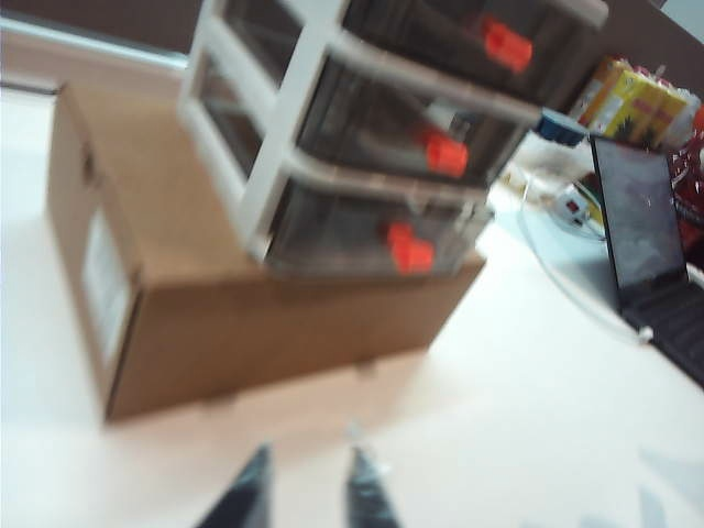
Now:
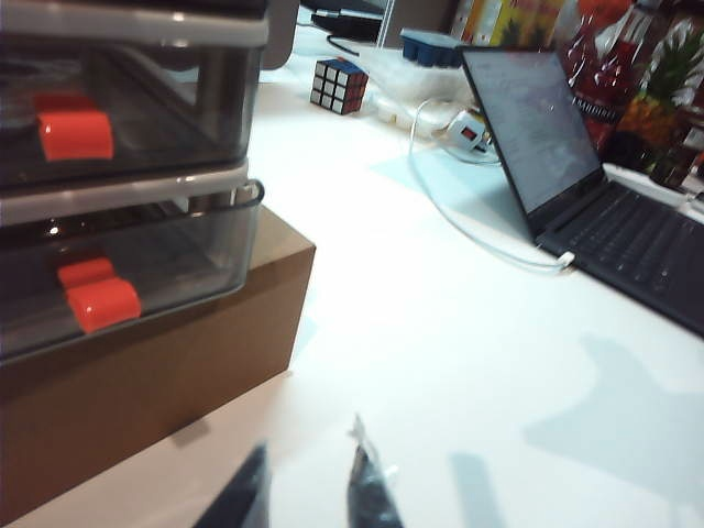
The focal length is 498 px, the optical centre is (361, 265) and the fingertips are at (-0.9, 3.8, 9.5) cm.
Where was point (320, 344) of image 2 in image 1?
[451, 340]
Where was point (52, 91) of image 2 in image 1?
[431, 126]
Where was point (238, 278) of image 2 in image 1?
[453, 268]
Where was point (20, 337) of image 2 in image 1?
[355, 262]
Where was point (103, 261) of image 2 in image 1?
[405, 232]
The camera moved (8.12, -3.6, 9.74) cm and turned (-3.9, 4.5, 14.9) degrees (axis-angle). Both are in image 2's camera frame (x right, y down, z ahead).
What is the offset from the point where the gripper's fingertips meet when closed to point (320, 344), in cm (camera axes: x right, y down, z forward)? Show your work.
Match in image 1: (451, 340)
Lens distortion: small
With the camera's turn undone = (451, 340) rotated by (3.9, -4.5, -14.9) degrees = (423, 285)
Parallax in x = 423 − 320 = 103 px
Pixels from centre = 423 − 361 = 62 px
Depth = (focal length × move right − pixels from centre × move ahead) / parallax = (498 × 8.12 − 62 × 9.74) / 103 = (4043.76 − 603.88) / 103 = 3439.88 / 103 = 33.4 cm
Right of the camera = (x − centre x) × depth / focal length = (320 − 361) × 33.4 / 498 = -2.7 cm
Down from the camera = (y − centre y) × depth / focal length = (344 − 265) × 33.4 / 498 = 5.3 cm
From the fingertips = (right, down, depth) − fingertips = (-2.7, 5.3, 33.4) − (-0.9, 3.8, 9.5) = (-1.8, 1.5, 23.9) cm
Between the fingers? no
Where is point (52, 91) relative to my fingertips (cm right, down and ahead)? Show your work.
Match in image 1: (431, 126)
Lens distortion: small
With the camera's turn undone = (431, 126) rotated by (3.9, -4.5, -14.9) degrees = (350, 81)
Parallax in x = 350 − 52 = 298 px
Pixels from centre = 350 − 361 = -11 px
Depth = (focal length × move right − pixels from centre × move ahead) / parallax = (498 × 8.12 − (-11) × 9.74) / 298 = (4043.76 − (-107.14)) / 298 = 4150.9 / 298 = 13.9 cm
Right of the camera = (x − centre x) × depth / focal length = (52 − 361) × 13.9 / 498 = -8.6 cm
Down from the camera = (y − centre y) × depth / focal length = (91 − 265) × 13.9 / 498 = -4.9 cm
From the fingertips = (right, down, depth) − fingertips = (-8.6, -4.9, 13.9) − (-0.9, 3.8, 9.5) = (-7.7, -8.7, 4.4) cm
Between the fingers? no
